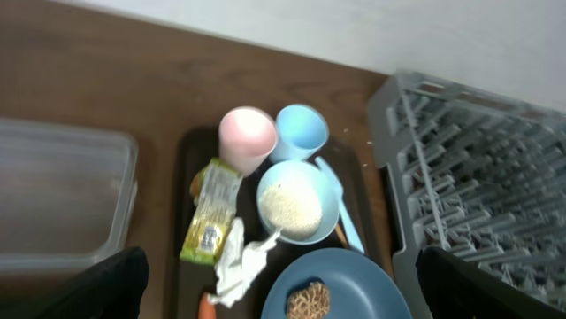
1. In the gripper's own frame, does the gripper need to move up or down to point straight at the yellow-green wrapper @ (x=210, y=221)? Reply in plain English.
To aim directly at the yellow-green wrapper @ (x=210, y=221), the end effector must shift, in its own frame, down.
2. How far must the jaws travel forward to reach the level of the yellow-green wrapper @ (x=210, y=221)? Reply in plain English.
It's 215 mm.
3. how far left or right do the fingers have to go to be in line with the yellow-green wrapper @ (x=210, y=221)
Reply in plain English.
Roughly 92 mm left for the yellow-green wrapper @ (x=210, y=221).
